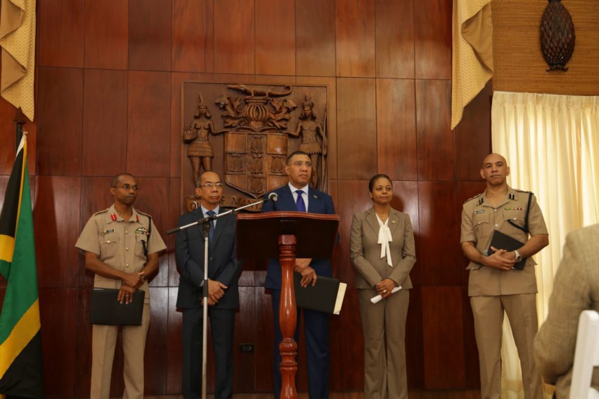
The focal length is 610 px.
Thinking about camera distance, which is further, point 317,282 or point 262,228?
point 317,282

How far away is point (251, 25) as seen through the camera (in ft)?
19.5

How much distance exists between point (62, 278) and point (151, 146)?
4.64 feet

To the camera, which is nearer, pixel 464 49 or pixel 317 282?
pixel 317 282

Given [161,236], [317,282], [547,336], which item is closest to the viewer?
[547,336]

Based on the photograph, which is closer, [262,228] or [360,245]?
[262,228]

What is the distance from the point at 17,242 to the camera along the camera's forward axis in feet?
16.3

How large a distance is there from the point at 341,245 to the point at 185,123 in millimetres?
1839

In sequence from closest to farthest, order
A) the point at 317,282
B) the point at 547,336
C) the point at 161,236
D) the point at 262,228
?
the point at 547,336 < the point at 262,228 < the point at 317,282 < the point at 161,236

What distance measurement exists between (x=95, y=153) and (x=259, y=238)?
2779 millimetres

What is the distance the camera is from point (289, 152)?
229 inches

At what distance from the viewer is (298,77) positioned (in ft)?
19.4

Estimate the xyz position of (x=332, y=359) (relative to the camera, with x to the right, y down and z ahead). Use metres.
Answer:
(0.30, 1.47, 5.62)

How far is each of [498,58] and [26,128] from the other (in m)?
4.58

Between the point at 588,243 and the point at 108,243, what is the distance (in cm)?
399

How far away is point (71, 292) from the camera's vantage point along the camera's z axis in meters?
5.41

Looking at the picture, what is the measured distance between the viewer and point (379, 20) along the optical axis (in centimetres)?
610

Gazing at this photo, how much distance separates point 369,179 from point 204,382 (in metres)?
2.70

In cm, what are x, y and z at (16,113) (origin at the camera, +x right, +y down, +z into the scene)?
(-252, -77, 547)

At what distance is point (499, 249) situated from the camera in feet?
15.8

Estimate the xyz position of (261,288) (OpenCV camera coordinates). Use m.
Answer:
(-0.35, 0.81, 5.59)

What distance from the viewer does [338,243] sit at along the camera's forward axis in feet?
18.8

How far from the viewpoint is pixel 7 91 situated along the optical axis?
5.36m
